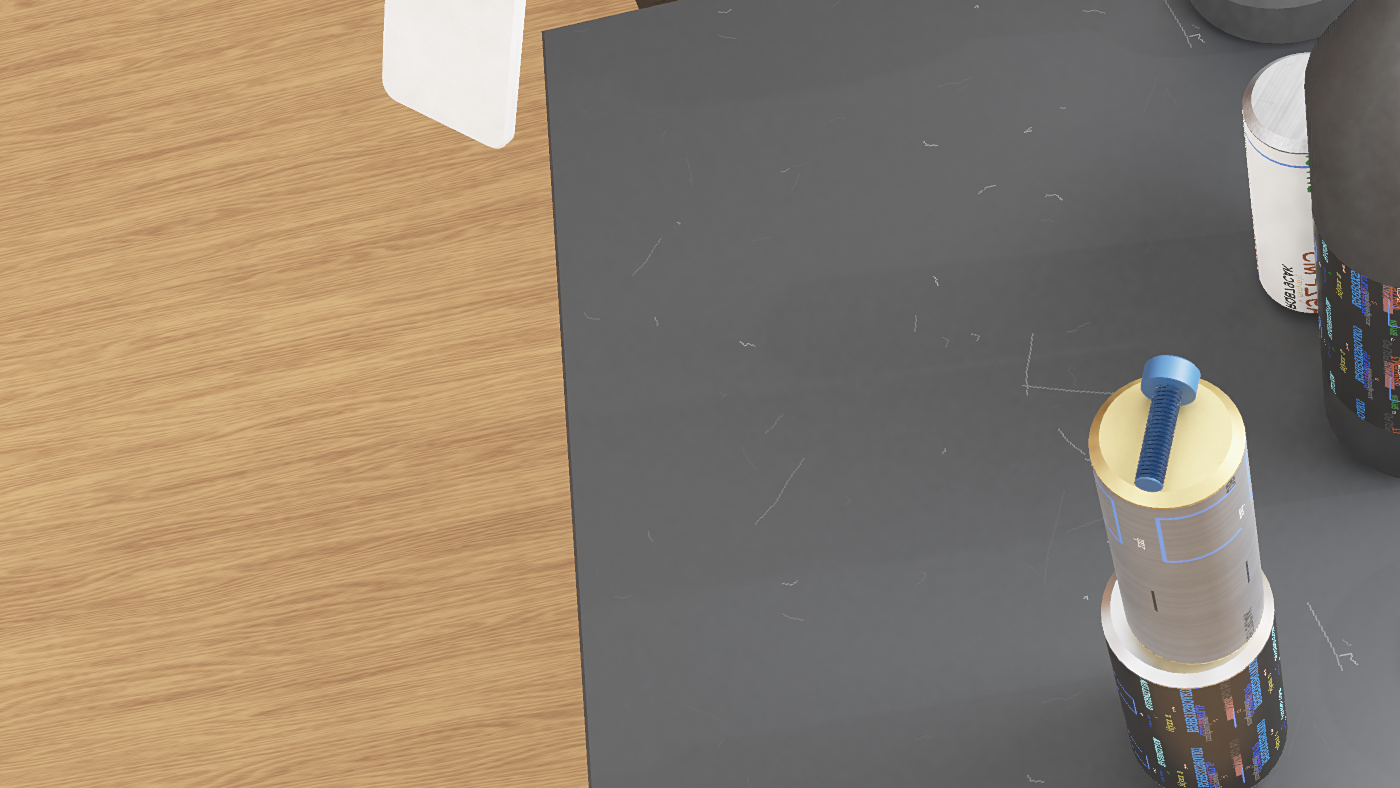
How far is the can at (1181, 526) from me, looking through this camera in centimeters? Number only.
86.2
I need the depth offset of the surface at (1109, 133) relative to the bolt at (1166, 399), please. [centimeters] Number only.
39.3
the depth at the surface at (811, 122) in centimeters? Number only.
129.3
